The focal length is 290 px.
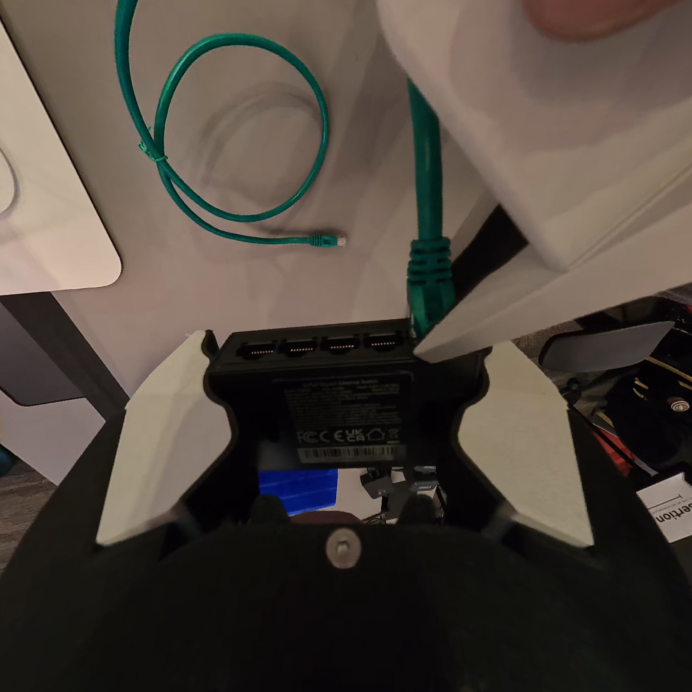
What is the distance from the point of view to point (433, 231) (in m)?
0.074

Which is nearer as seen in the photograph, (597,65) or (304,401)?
(597,65)

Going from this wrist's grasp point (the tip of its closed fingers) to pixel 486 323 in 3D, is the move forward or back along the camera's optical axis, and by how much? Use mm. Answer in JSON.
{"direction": "back", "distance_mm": 83}

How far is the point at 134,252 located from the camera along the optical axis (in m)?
0.291

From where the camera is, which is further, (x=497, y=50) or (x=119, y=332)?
(x=119, y=332)

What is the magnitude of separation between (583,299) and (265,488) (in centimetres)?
55.0

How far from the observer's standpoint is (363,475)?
75.7cm

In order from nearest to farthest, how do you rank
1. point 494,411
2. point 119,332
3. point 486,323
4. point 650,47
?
1. point 650,47
2. point 486,323
3. point 494,411
4. point 119,332

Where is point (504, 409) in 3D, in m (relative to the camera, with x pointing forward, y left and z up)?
(0.080, -0.044, -0.018)

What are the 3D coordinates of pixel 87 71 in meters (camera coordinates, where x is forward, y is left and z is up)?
(0.213, 0.190, 0.201)

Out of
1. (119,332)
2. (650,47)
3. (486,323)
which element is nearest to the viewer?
(650,47)

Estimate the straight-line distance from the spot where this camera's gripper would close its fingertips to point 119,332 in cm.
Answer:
32.8

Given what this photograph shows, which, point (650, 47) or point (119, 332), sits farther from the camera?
point (119, 332)

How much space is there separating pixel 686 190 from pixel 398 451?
0.306ft

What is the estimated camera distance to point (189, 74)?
224 millimetres

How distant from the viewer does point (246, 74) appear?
0.756 ft

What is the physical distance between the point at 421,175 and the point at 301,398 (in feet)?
0.232

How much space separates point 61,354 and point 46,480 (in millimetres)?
1806

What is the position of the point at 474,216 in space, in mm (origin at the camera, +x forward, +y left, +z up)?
(83, -37, 37)

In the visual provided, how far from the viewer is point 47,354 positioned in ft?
1.107

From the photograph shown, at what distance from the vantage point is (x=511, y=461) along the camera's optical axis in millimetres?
67

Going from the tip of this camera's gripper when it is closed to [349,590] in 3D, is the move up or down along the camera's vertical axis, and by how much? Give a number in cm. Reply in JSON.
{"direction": "down", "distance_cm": 4.8}

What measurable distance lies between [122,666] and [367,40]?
35.0 cm

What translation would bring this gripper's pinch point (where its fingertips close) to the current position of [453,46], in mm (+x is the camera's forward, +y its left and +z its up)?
(-108, -13, 25)

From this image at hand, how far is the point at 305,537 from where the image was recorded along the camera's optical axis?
0.165 ft

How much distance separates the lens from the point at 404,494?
2.955 ft

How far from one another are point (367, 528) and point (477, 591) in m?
0.018
